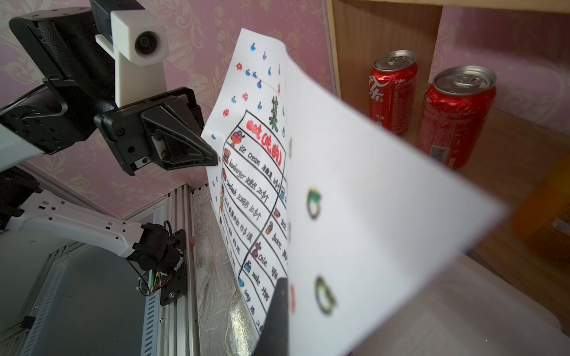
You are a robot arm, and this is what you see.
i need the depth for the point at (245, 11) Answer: 0.578 m.
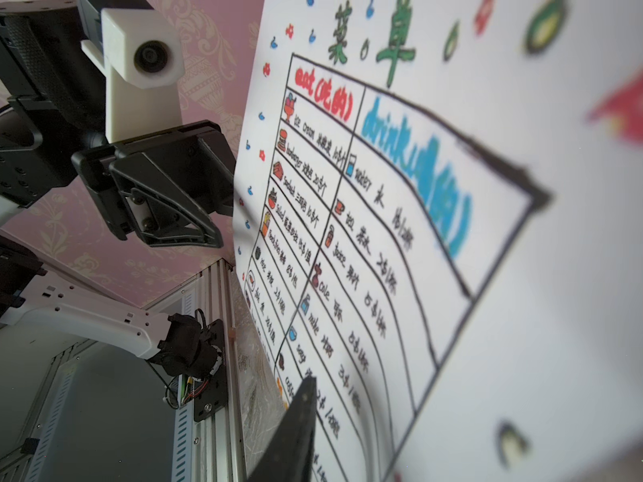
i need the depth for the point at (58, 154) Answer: 0.253 m.
